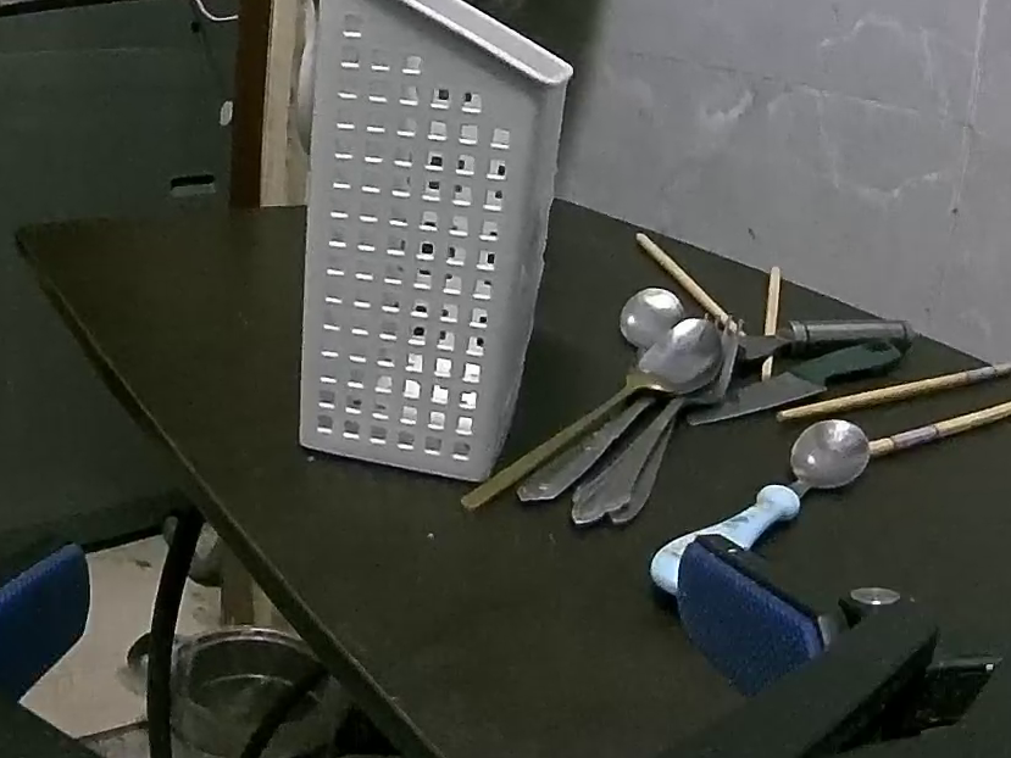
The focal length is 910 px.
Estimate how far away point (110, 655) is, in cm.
119.2
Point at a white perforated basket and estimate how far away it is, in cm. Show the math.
Pixel: (437, 112)
Opposite edges: (308, 210), (546, 222)
Size in pixels = √((546 - 308)² + (222 - 210)²) = 238 px
True size ≈ 7.7 cm
Depth = focal length × true size / size in pixels = 910 × 7.7 / 238 = 29.4 cm
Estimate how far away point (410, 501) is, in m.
0.30
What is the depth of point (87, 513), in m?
1.37
